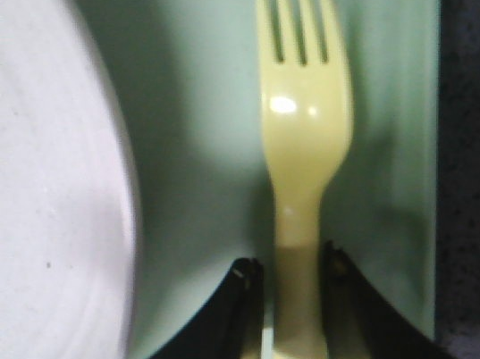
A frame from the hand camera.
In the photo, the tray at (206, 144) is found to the left of the gripper.
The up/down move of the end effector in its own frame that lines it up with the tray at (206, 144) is 3.4 centimeters up.
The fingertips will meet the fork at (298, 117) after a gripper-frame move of 0.1 centimeters right, 4.4 centimeters up and 1.0 centimeters forward.
